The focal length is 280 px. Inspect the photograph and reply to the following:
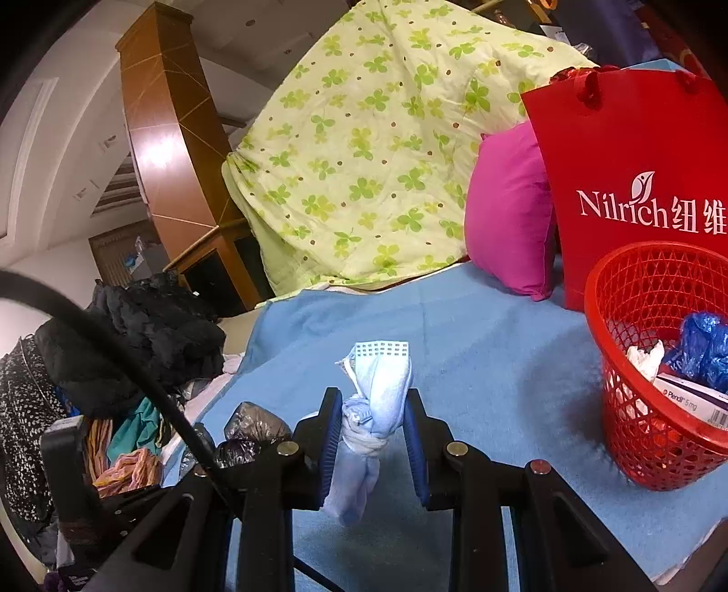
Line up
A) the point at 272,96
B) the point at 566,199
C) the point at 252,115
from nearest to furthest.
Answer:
the point at 566,199, the point at 272,96, the point at 252,115

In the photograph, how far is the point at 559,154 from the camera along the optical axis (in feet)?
0.785

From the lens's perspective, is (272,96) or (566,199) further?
(272,96)

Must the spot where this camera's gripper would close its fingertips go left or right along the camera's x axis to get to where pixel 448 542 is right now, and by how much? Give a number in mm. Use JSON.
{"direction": "right", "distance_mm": 65}

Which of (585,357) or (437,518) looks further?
(585,357)

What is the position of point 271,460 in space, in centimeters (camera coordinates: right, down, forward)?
(-2.8, 4.0, 6.9)

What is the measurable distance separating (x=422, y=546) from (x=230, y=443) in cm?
18.0

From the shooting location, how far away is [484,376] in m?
0.334

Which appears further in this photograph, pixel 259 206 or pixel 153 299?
pixel 259 206

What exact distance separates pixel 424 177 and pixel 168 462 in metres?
1.181

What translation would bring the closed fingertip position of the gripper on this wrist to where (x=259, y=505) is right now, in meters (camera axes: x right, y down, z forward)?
(-0.028, 0.008, -0.076)

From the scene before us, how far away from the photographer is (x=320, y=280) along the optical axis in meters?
1.130

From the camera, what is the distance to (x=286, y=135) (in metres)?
0.985

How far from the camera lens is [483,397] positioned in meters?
0.306

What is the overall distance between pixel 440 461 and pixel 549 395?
0.263 m

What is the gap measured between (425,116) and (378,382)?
100.8cm

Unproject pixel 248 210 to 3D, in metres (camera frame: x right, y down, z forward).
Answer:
(-0.546, -0.502, 1.107)

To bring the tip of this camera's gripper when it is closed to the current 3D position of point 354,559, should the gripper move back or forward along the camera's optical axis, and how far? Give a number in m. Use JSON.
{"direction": "forward", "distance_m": 0.051}

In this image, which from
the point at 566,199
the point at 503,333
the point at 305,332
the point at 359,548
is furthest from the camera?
the point at 305,332

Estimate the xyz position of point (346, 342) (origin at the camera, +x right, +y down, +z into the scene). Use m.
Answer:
(-0.049, 0.045, 0.610)

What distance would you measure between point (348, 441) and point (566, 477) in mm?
207

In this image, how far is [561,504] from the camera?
49 mm

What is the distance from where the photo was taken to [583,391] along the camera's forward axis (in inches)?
9.34

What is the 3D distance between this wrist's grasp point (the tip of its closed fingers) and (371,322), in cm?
51.5

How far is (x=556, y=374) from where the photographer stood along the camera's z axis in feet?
0.922

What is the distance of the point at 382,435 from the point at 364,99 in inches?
47.52

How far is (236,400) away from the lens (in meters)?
0.567
